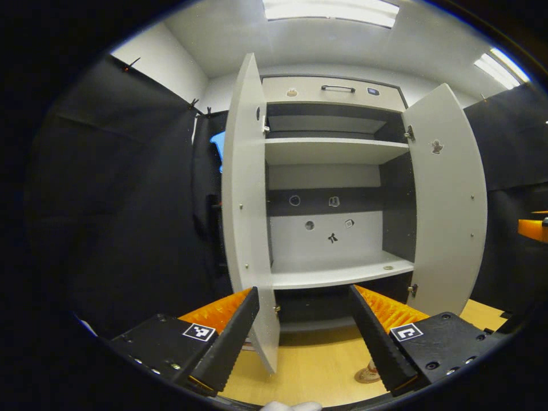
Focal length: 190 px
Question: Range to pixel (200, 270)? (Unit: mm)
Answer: 1018

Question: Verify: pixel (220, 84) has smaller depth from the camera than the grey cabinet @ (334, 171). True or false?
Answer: false

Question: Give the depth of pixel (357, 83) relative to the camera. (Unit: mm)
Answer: 455

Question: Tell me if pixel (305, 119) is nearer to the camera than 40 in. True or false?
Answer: true

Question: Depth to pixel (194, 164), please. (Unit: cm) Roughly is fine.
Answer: 106

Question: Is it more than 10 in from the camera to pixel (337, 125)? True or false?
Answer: true

